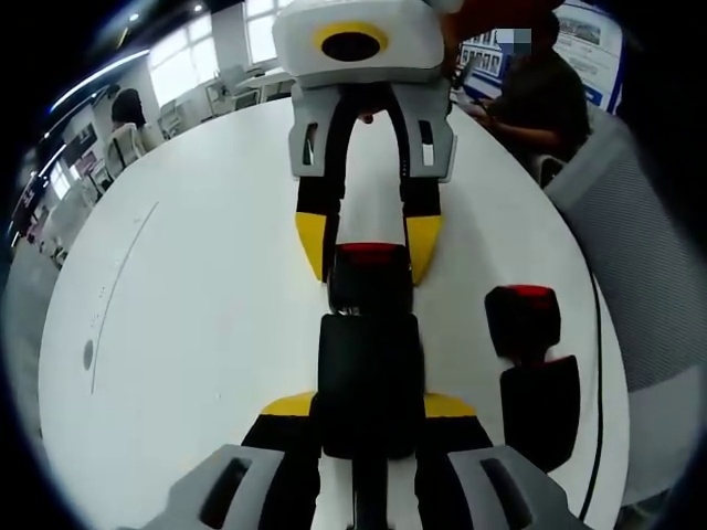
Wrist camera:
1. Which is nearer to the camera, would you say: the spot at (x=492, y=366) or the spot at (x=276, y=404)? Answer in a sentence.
When the spot at (x=492, y=366) and the spot at (x=276, y=404) are compared by distance to the camera, the closer is the spot at (x=276, y=404).
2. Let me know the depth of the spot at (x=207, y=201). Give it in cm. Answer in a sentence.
In camera coordinates, the spot at (x=207, y=201) has a depth of 22.4 cm.
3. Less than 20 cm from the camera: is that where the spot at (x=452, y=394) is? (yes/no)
Yes.
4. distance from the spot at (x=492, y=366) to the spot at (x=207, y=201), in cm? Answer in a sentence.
The estimated distance from the spot at (x=207, y=201) to the spot at (x=492, y=366) is 32.9 cm.
